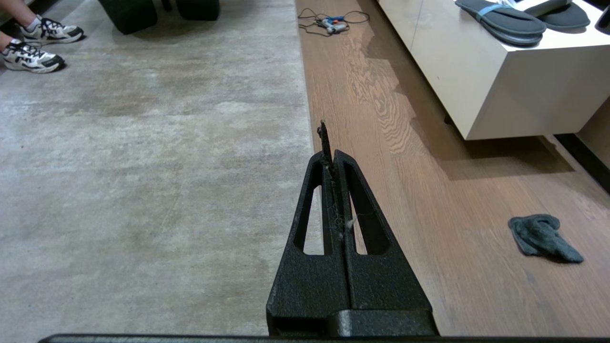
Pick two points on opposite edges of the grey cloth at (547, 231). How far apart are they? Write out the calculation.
True span ≈ 11.4 cm
Edge pixels: (543, 256), (550, 215)
Apparent span = √((550 − 543)² + (256 − 215)²) = 42 px
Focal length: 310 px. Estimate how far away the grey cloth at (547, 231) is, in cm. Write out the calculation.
Depth = focal length × true span / apparent span = 310 × 11.4 / 42 = 84.1 cm
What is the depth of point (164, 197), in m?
0.954
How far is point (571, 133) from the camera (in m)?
1.047
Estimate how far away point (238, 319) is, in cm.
71.1
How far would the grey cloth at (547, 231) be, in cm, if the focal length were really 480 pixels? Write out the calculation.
Depth = focal length × true span / apparent span = 480 × 11.4 / 42 = 130.3 cm
